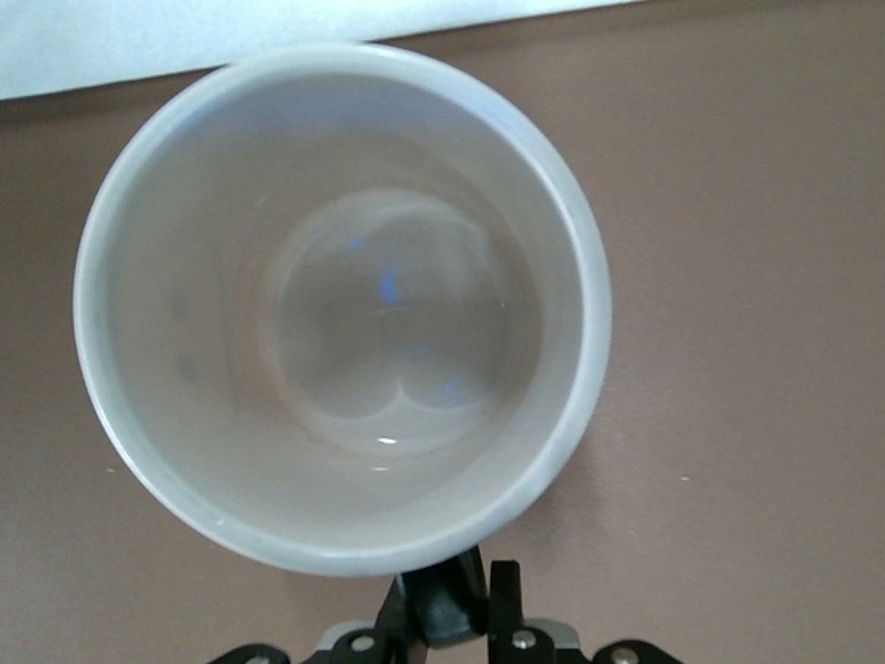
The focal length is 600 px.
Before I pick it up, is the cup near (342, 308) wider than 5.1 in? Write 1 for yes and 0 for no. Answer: 0
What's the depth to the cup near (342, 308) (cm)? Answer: 18.0 cm
